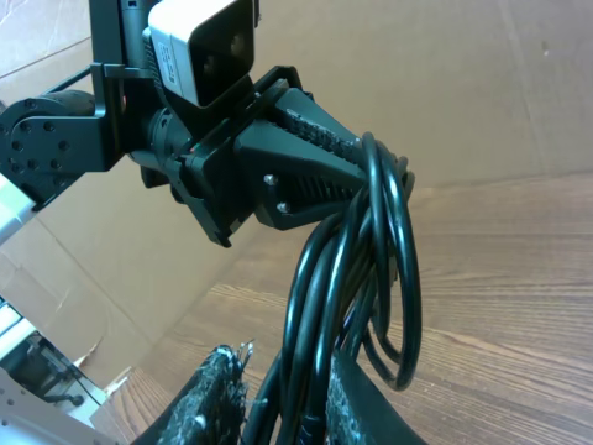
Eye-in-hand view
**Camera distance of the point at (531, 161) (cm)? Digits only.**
73.6

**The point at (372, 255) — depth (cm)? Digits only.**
12.4

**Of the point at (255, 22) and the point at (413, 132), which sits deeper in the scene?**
point at (413, 132)

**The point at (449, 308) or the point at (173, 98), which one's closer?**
point at (173, 98)

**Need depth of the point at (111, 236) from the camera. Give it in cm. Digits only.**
94.2

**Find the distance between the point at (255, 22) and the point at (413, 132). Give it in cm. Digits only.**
73.1

